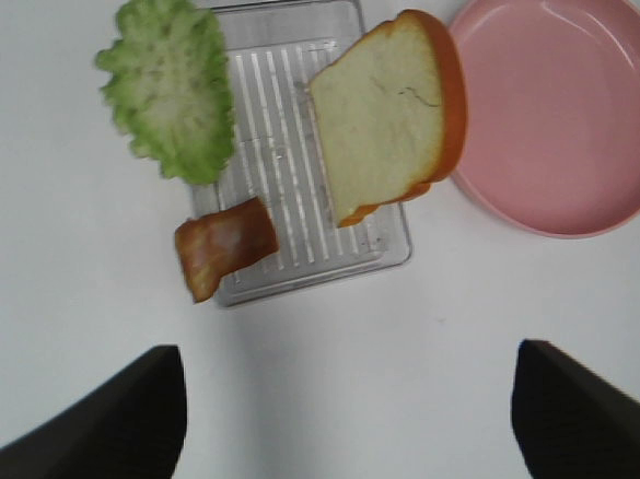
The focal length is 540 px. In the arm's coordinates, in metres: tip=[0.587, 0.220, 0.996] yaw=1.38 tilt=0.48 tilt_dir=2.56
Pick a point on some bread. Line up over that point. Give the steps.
Bread: at (390, 101)
Spot straight below the gripper: (267, 310)
Error right in the picture: about 0.063 m
Error up in the picture: about 0.127 m
Picture right, in the arm's axes = (cos(yaw), sin(yaw)) = (cos(1.38), sin(1.38)) = (0.190, 0.982)
Picture up, in the arm's axes = (-sin(yaw), cos(yaw)) = (-0.982, 0.190)
Move = error right * picture right + error up * picture up = 0.063 * (0.190, 0.982) + 0.127 * (-0.982, 0.190) = (-0.113, 0.086) m
New position = tip + move = (0.587, 0.220) + (-0.113, 0.086) = (0.474, 0.306) m
Distance to move = sqrt((-0.113)^2 + 0.086^2) = 0.142 m
Lined up before moving (within 0.02 m)? 0.142 >= 0.02, so no
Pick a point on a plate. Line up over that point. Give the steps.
Plate: at (572, 81)
Spot straight below the gripper: (267, 310)
Error right in the picture: about 0.243 m
Error up in the picture: about 0.186 m
Picture right, in the arm's axes = (cos(yaw), sin(yaw)) = (cos(1.38), sin(1.38)) = (0.190, 0.982)
Picture up, in the arm's axes = (-sin(yaw), cos(yaw)) = (-0.982, 0.190)
Move = error right * picture right + error up * picture up = 0.243 * (0.190, 0.982) + 0.186 * (-0.982, 0.190) = (-0.136, 0.274) m
New position = tip + move = (0.587, 0.220) + (-0.136, 0.274) = (0.451, 0.494) m
Distance to move = sqrt((-0.136)^2 + 0.274^2) = 0.306 m
Lined up before moving (within 0.02 m)? 0.306 >= 0.02, so no
